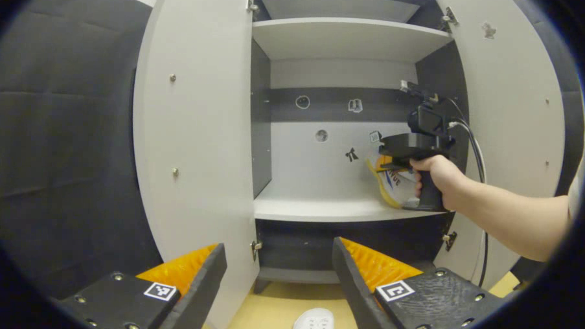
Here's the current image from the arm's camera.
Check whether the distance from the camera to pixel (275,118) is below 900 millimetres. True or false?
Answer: true
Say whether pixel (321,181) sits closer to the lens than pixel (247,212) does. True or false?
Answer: false
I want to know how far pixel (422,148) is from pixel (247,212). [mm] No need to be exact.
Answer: I'd say 332 millimetres.
